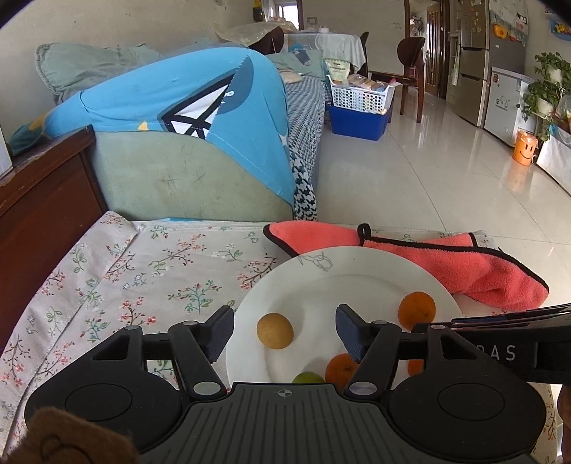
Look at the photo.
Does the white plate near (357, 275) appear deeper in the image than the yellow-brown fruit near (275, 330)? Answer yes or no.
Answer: Yes.
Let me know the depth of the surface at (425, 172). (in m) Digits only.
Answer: 1.194
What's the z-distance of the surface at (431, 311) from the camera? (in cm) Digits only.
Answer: 18.8
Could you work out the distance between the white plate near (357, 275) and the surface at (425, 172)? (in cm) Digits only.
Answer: 121.5
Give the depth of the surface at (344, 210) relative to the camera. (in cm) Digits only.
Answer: 95.2
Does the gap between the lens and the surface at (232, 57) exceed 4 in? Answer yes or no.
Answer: Yes.
